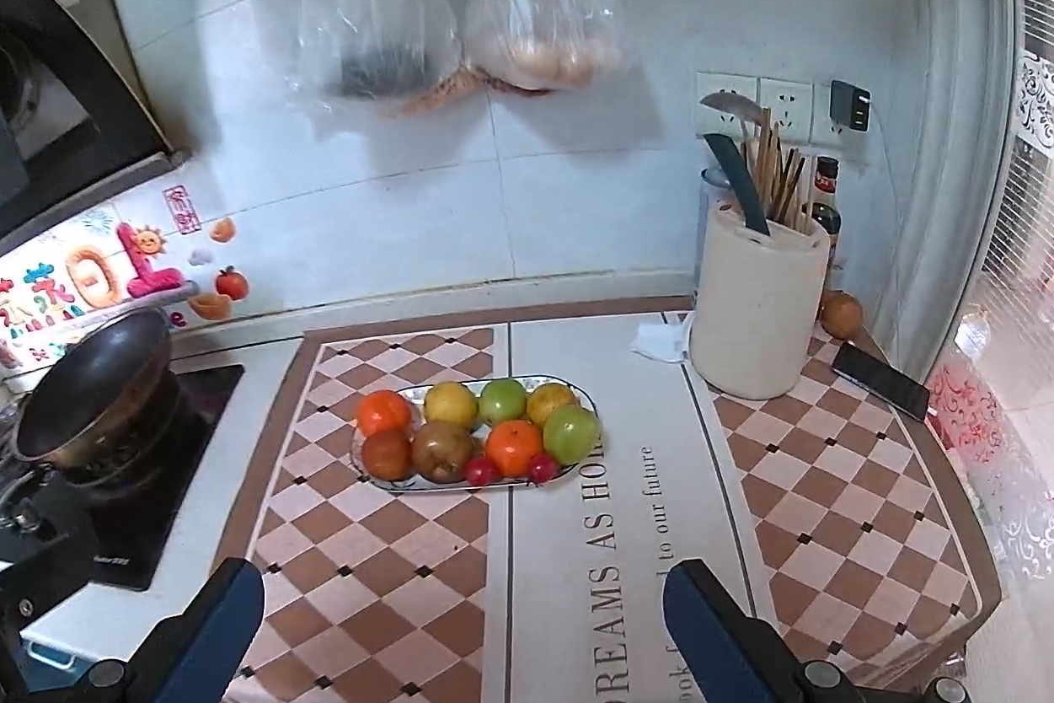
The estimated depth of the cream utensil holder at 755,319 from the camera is 49.1 centimeters.
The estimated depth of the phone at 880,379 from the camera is 52.7 centimeters.
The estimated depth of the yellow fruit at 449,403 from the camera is 55.4 centimeters.
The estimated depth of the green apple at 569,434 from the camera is 48.7 centimeters.
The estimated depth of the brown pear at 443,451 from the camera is 51.0 centimeters.
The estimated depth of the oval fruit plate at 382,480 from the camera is 54.5 centimeters.
